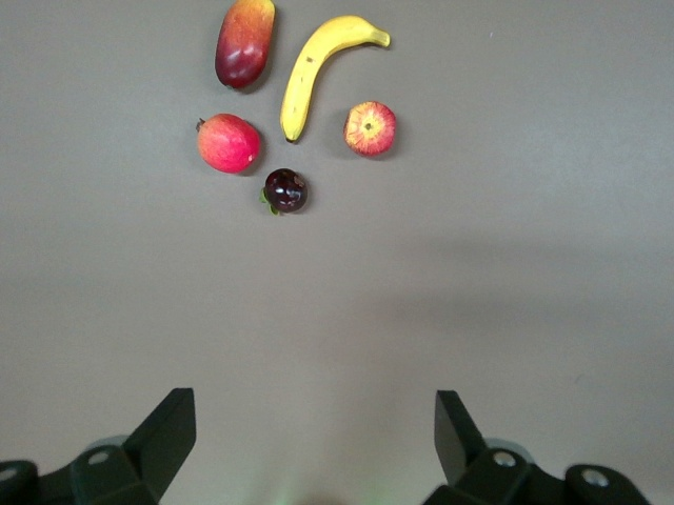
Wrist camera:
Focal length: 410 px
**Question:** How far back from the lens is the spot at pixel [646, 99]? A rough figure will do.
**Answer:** About 0.56 m.

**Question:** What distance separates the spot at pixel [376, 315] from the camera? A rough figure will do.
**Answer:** About 0.63 m.

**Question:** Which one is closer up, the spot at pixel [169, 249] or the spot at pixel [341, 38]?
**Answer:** The spot at pixel [341, 38].

